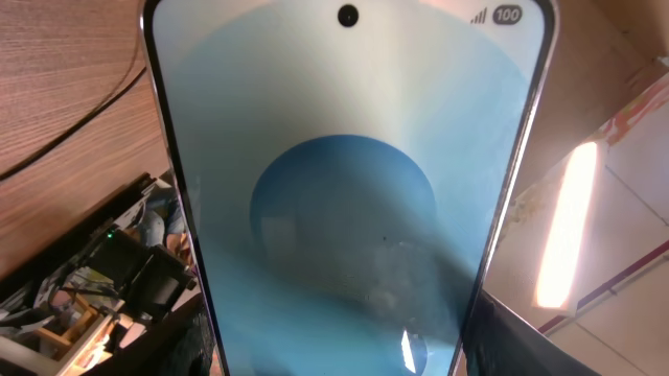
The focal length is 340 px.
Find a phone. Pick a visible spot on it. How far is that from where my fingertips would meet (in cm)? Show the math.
Where the fingertips would meet: at (331, 309), depth: about 9.5 cm
Phone: at (347, 106), depth: about 6.7 cm
Forward = object depth - fingertip depth = 6.7 - 9.5 = -2.8 cm
Right of the fingertips: about 0.3 cm
Down from the fingertips: about -5.0 cm
Straight-line distance = sqrt(forward^2 + right^2 + down^2) = sqrt((-2.8)^2 + 0.3^2 + (-5.0)^2) = 5.7 cm
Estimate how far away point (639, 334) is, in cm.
207.4
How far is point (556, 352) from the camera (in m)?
0.060
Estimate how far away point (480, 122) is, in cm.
6.7
